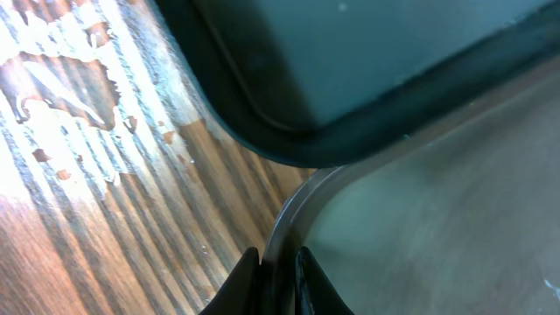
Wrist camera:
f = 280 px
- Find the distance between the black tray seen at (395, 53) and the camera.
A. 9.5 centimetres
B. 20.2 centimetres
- A. 9.5 centimetres
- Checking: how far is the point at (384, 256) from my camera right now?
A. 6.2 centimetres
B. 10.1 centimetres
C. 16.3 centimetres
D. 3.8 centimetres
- B. 10.1 centimetres
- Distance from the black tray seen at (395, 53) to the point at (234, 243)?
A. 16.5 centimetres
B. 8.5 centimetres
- B. 8.5 centimetres
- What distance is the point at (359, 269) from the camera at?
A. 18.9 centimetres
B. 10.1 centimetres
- B. 10.1 centimetres
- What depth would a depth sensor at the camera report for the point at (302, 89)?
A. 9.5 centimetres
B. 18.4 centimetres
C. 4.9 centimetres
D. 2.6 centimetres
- A. 9.5 centimetres
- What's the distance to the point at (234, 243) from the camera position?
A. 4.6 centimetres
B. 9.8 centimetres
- B. 9.8 centimetres
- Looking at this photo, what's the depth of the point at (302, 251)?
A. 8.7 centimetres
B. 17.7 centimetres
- A. 8.7 centimetres
